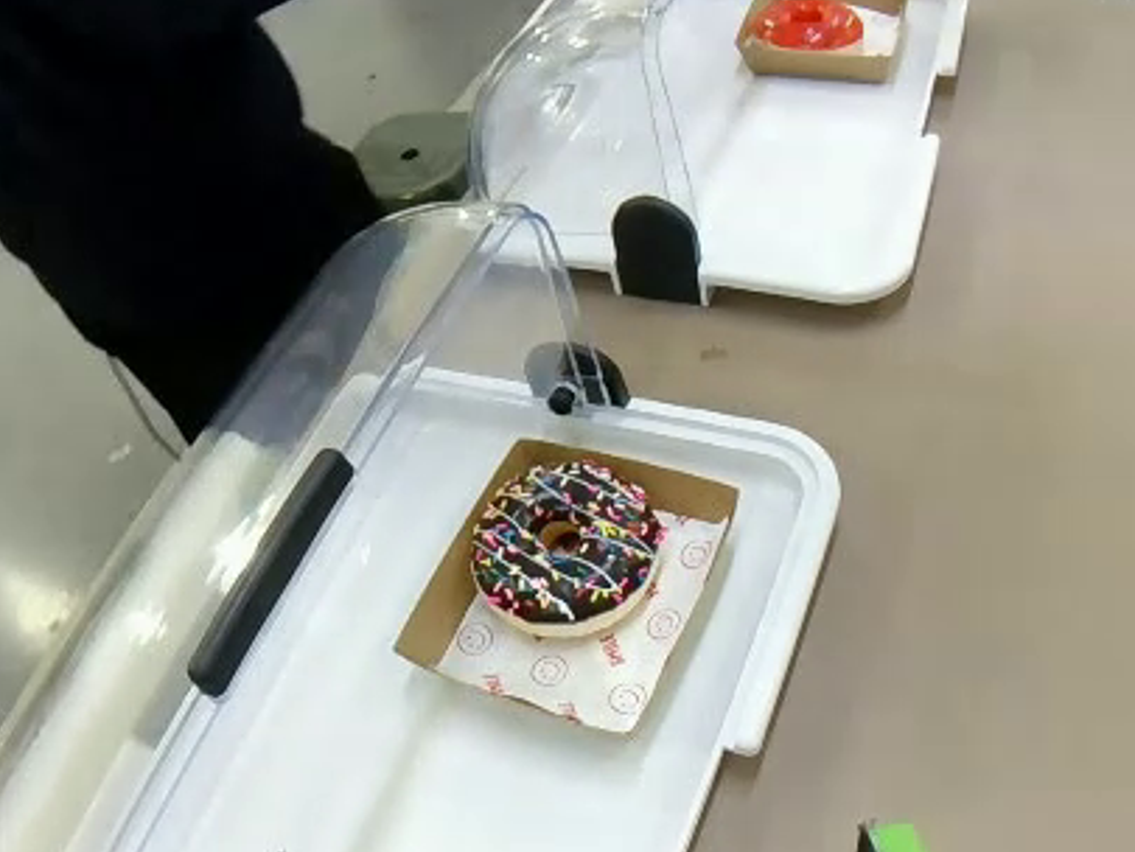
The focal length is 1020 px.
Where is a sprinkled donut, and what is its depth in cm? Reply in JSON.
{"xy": [570, 536], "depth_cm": 49.6}
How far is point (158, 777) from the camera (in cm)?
31.6
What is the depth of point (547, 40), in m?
0.529
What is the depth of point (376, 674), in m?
0.516
